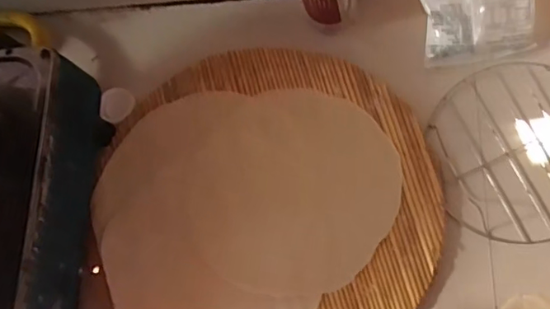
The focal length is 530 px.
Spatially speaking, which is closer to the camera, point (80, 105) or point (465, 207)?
point (465, 207)

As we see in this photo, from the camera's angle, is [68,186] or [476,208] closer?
[476,208]

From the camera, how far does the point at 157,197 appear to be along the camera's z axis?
0.562 metres

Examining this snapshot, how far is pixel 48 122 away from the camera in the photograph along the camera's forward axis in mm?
535

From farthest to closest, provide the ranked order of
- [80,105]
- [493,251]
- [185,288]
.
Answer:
1. [80,105]
2. [185,288]
3. [493,251]

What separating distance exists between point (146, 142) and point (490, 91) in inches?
14.27

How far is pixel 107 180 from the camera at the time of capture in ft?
1.947

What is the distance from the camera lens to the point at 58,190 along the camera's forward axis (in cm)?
54.2

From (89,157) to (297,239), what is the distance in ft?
0.779

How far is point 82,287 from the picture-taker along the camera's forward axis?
0.565 metres

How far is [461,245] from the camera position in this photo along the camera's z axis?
1.587 ft

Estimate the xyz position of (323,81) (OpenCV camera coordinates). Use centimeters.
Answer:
(5.3, -7.6, 56.7)

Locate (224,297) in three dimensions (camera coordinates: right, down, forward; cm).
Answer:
(-4.6, 13.7, 51.9)

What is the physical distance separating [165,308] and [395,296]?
219 mm

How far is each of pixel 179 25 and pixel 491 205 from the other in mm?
409

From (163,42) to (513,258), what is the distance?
17.92 inches

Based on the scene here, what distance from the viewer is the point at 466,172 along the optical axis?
504mm

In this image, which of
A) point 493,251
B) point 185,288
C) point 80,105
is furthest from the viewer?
point 80,105

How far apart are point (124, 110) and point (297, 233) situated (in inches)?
9.89

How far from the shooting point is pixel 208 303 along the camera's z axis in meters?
0.521

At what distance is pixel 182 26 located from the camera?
65.9 centimetres

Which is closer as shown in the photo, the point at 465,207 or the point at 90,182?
the point at 465,207

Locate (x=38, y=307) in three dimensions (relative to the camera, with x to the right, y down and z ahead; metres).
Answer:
(-0.200, 0.135, 0.503)
